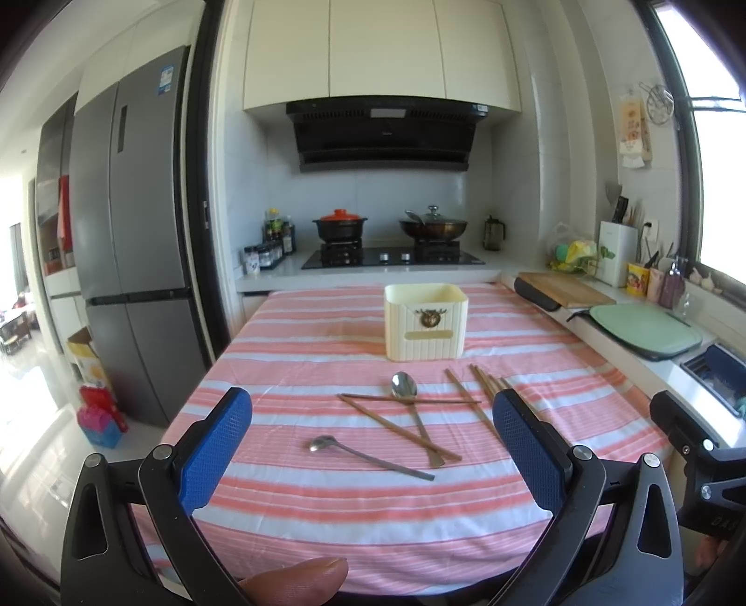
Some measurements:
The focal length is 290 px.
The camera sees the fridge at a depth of 102.8 centimeters.
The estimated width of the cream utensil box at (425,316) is 15.8 centimeters.
